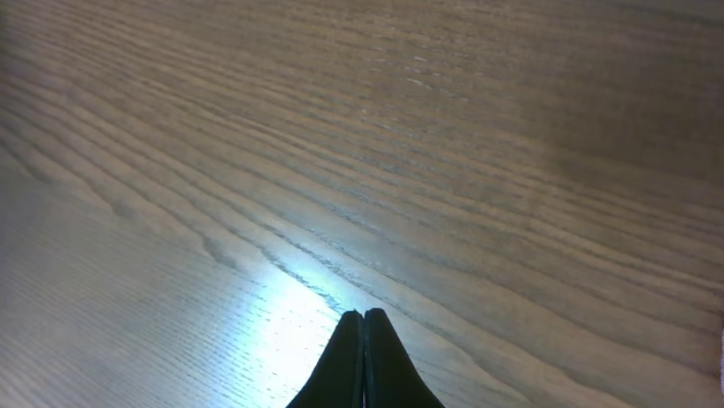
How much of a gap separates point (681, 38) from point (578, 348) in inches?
5.98

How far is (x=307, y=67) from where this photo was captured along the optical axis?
21.9 centimetres

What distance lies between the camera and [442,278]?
0.20 m

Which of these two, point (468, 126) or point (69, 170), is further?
point (69, 170)

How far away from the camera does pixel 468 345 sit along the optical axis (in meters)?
0.20

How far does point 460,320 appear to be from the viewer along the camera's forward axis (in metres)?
0.20

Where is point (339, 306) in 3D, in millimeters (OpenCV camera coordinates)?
(-13, 59, 218)

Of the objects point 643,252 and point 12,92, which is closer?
point 643,252

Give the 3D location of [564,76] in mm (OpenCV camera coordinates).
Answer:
(99, -62, 182)

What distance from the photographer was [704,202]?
0.17 meters

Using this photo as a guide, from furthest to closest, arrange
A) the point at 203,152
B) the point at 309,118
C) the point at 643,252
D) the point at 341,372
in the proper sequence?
the point at 203,152
the point at 309,118
the point at 643,252
the point at 341,372

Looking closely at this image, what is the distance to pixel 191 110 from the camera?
0.797 feet

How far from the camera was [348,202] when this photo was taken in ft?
0.70

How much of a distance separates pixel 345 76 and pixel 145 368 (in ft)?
0.79

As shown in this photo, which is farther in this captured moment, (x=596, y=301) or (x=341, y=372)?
(x=596, y=301)

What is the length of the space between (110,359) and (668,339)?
13.49 inches

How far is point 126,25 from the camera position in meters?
0.26

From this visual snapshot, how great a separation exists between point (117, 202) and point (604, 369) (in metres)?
0.31

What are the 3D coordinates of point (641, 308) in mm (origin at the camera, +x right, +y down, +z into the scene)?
(132, 49, 176)

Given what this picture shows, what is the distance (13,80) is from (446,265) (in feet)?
1.17

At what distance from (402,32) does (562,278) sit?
152 mm

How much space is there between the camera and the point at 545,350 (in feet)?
0.62

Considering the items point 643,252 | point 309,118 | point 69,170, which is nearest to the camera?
point 643,252
